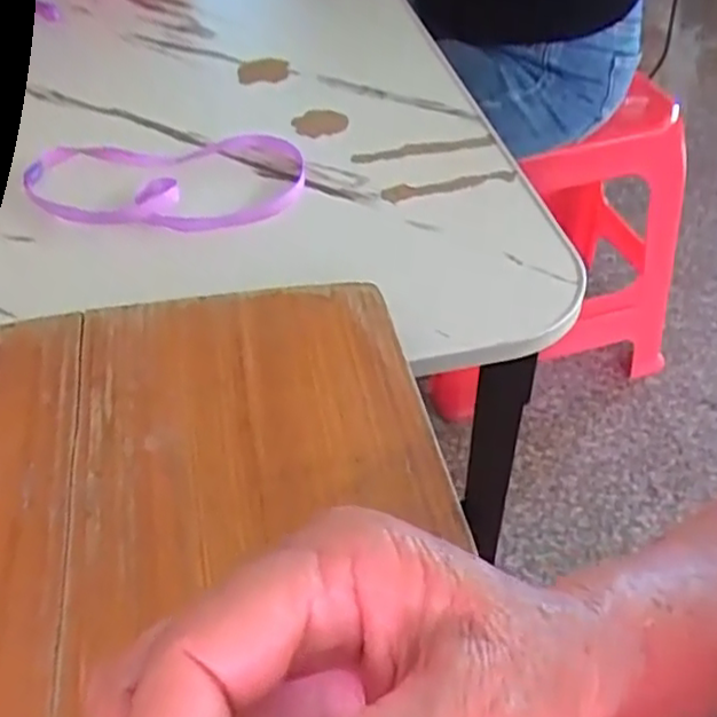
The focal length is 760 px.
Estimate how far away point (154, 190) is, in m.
0.506
